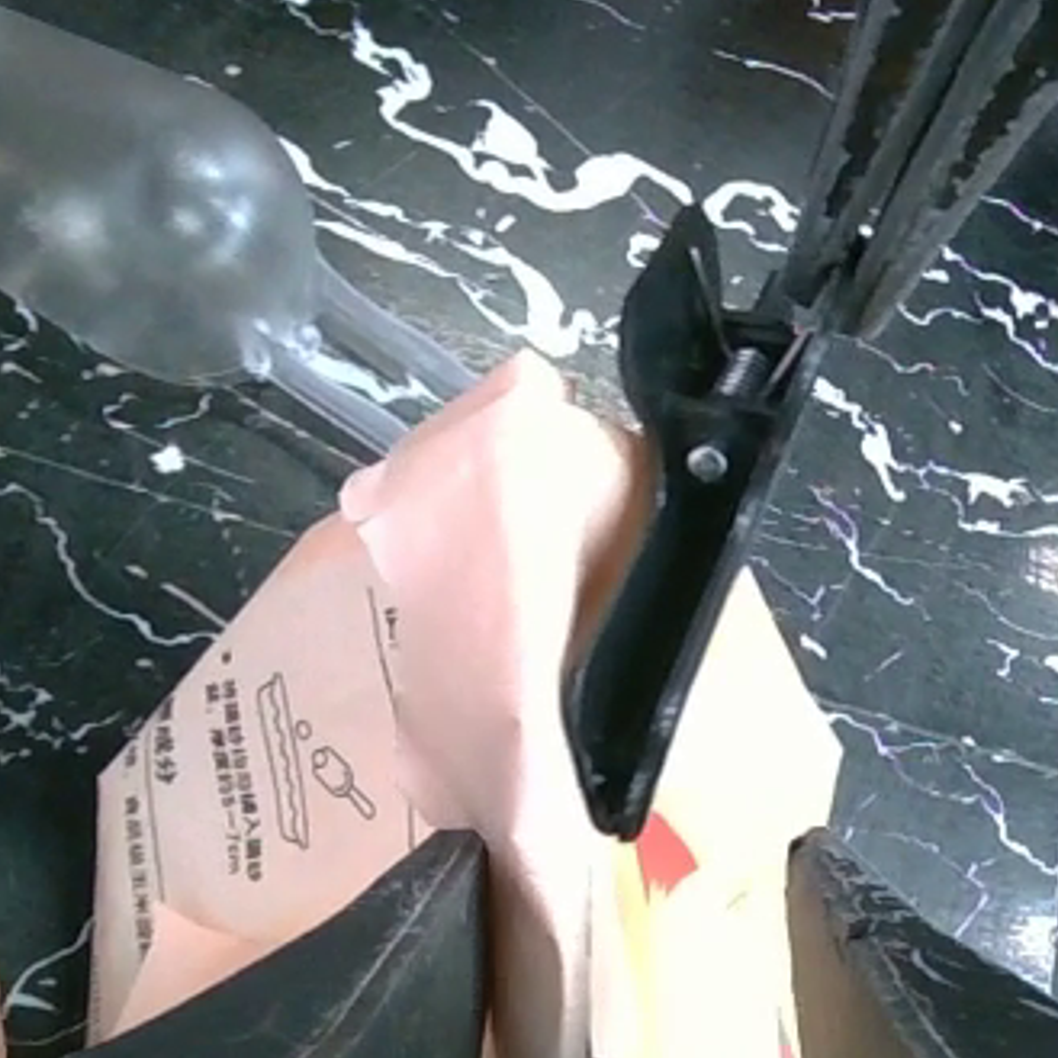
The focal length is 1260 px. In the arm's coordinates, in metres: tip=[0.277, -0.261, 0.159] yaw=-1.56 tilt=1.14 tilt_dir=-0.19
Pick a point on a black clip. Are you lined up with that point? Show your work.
Black clip: at (718, 381)
Where the gripper would land if it went straight down: (390, 920)
Gap right in the image ≈ 0.002 m
Gap up in the image ≈ 0.053 m
Image right, in the arm's axes = (cos(yaw), sin(yaw)) = (cos(-1.56), sin(-1.56)) = (0.011, -1.000)
Image up, in the arm's axes = (-sin(yaw), cos(yaw)) = (1.000, 0.011)
Move = gap right × image right + gap up × image up = 0.002 × (0.011, -1.000) + 0.053 × (1.000, 0.011) = (0.053, -0.001) m
Target = tip + move = (0.277, -0.261) + (0.053, -0.001) = (0.330, -0.262) m
Length of the move = √(0.053² + (-0.001)²) = 0.053 m
Lined up (within 0.02 m)? 0.053 ≥ 0.02, so no
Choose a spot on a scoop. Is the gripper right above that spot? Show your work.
Scoop: at (123, 200)
Where the gripper would land if it went straight down: (390, 920)
Gap right in the image ≈ -0.070 m
Gap up in the image ≈ 0.147 m
Image right, in the arm's axes = (cos(yaw), sin(yaw)) = (cos(-1.56), sin(-1.56)) = (0.011, -1.000)
Image up, in the arm's axes = (-sin(yaw), cos(yaw)) = (1.000, 0.011)
Move = gap right × image right + gap up × image up = -0.070 × (0.011, -1.000) + 0.147 × (1.000, 0.011) = (0.146, 0.072) m
Target = tip + move = (0.277, -0.261) + (0.146, 0.072) = (0.423, -0.189) m
Length of the move = √(0.146² + 0.072²) = 0.163 m
Lined up (within 0.02 m)? 0.163 ≥ 0.02, so no
